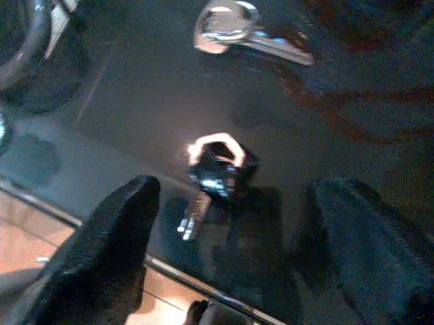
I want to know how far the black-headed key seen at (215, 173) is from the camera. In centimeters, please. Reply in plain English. The black-headed key seen at (215, 173) appears at a camera distance of 9.7 cm.
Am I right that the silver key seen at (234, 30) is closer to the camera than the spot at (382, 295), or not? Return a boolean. False
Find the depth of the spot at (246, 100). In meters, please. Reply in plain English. From the viewpoint of this photo, the spot at (246, 100) is 0.124 m away.
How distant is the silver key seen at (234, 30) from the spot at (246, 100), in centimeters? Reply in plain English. Straight-line distance, the spot at (246, 100) to the silver key seen at (234, 30): 3.2 cm.
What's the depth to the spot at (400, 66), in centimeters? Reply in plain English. The spot at (400, 66) sits 11.8 cm from the camera.
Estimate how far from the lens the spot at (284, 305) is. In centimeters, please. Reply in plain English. In camera coordinates, the spot at (284, 305) has a depth of 10.4 cm.
